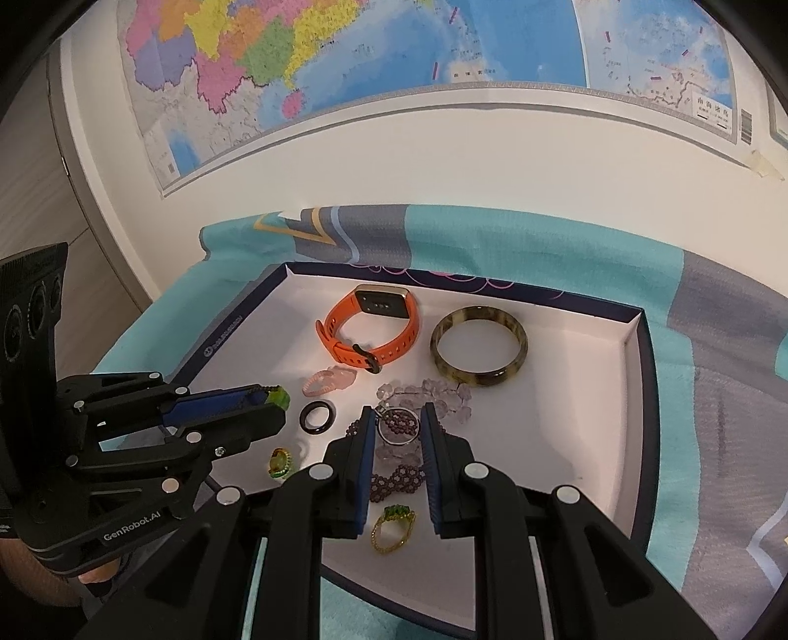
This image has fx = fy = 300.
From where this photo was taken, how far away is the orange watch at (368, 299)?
The depth is 21.9 cm.

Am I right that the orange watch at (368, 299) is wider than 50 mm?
yes

